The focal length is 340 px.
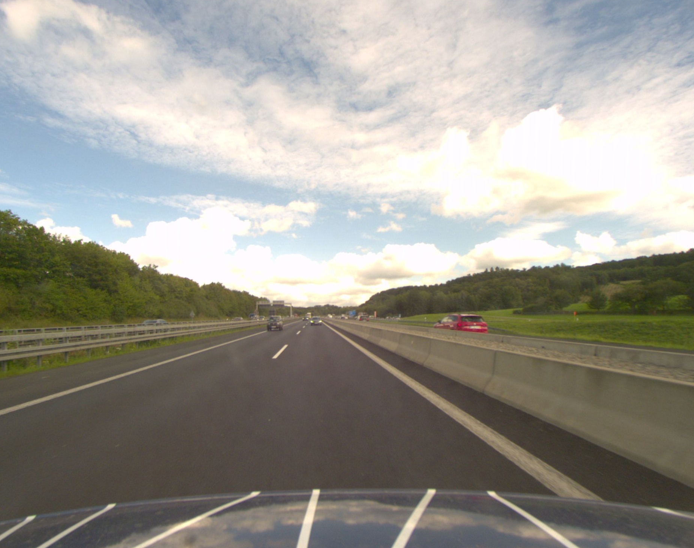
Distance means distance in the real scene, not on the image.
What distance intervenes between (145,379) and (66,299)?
44832 millimetres

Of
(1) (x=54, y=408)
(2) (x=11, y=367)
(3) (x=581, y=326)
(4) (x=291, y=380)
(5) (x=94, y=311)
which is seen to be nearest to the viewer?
(1) (x=54, y=408)

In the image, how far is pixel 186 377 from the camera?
906 centimetres

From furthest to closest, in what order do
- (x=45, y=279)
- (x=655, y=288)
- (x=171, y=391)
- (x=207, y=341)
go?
(x=655, y=288) → (x=45, y=279) → (x=207, y=341) → (x=171, y=391)

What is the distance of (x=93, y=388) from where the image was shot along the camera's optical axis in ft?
25.1

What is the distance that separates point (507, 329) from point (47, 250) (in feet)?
174

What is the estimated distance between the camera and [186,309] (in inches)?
2990

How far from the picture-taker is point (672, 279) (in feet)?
277

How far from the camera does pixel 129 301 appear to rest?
54.6 metres

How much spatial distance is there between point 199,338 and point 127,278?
4005 centimetres

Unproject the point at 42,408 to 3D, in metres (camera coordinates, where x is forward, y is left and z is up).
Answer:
(5.86, 6.00, -2.62)

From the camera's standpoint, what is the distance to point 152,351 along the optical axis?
16338mm

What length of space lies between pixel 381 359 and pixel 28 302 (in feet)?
144

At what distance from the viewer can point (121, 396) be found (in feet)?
22.6

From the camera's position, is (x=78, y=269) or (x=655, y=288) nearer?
(x=78, y=269)

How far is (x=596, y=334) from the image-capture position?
28.9m

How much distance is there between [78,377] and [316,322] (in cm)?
4731

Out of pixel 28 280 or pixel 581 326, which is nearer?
pixel 581 326

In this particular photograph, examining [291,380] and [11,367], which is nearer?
[291,380]

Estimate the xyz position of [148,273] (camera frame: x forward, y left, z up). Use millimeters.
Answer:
(68908, 42330, 120)

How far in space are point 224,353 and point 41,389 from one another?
778 centimetres

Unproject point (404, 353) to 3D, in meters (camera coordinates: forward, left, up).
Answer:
(11.91, -1.94, -2.84)

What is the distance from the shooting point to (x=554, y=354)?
8562mm
